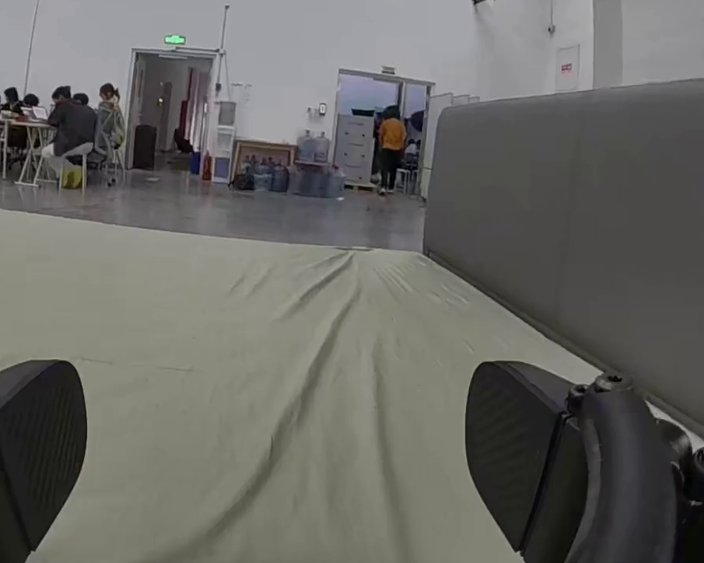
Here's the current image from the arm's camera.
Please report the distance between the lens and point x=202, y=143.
648.7 centimeters

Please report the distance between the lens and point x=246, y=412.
54.6 centimeters

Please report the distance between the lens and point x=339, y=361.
71.9 centimeters

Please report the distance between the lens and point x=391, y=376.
69.4 centimeters

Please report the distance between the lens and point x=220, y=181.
654.0 centimeters

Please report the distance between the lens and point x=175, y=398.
53.6 centimeters

